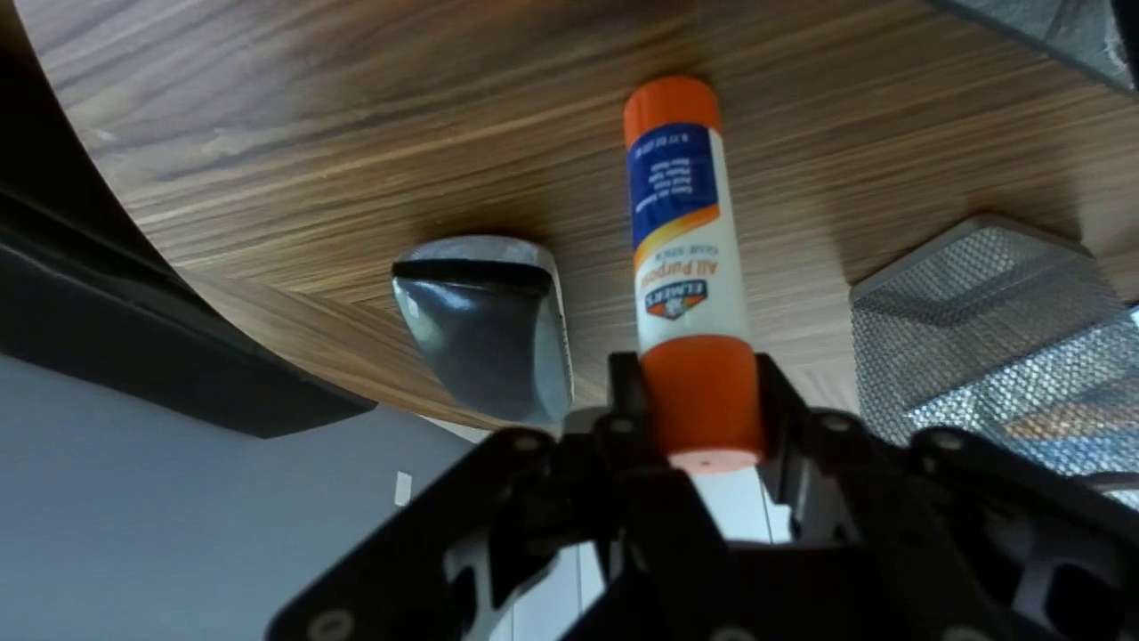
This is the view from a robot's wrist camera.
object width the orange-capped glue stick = 3 cm.
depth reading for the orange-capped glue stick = 15 cm.
